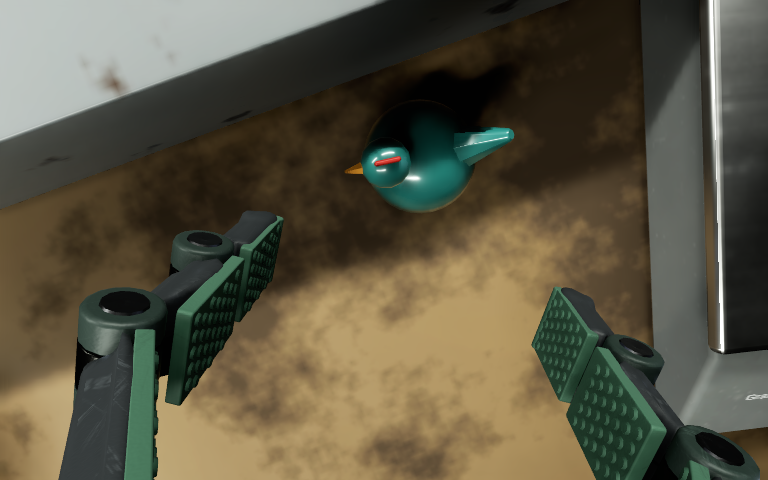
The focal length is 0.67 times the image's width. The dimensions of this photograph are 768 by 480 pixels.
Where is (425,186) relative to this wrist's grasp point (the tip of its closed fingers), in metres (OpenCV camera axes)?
(0.018, -0.055, 0.172)

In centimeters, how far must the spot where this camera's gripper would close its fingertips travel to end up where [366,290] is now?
23.5

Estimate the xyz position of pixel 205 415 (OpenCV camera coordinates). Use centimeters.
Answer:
(-13.8, 13.6, 40.5)

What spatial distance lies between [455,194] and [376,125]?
0.072m

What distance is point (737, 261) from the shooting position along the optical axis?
1.008 ft

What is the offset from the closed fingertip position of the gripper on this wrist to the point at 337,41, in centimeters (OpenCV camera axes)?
(-3.3, -12.3, 10.2)

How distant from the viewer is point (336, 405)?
1.346 ft

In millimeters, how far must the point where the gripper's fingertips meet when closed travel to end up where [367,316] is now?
239

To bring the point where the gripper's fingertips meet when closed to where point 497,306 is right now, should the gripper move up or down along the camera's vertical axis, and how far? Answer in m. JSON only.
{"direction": "down", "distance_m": 0.032}

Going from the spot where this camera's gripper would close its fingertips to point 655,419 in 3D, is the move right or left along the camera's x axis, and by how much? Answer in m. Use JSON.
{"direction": "right", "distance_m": 0.051}

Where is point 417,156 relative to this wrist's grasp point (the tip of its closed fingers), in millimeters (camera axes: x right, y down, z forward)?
(13, -73, 166)

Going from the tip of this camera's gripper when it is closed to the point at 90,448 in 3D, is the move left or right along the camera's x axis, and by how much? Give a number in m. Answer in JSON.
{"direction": "left", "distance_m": 0.053}

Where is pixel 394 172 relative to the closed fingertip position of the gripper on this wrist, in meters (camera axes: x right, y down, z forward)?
(-0.003, -0.060, 0.144)

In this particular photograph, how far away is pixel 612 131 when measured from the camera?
401 mm

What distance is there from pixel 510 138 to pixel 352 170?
98 millimetres

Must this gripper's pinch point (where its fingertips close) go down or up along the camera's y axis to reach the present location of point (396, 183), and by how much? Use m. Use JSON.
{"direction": "up", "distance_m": 0.055}

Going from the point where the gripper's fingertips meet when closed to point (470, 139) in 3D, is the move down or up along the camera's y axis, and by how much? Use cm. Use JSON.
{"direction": "up", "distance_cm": 8.4}

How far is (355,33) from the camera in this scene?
26.9 cm

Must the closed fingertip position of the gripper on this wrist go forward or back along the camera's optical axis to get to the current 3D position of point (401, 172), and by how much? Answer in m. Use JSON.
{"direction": "forward", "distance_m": 0.146}

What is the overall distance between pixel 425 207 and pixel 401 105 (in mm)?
71
